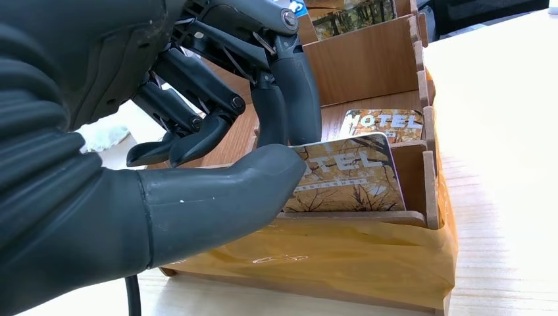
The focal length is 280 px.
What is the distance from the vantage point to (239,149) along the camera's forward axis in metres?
0.240

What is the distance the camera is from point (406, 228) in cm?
10.2
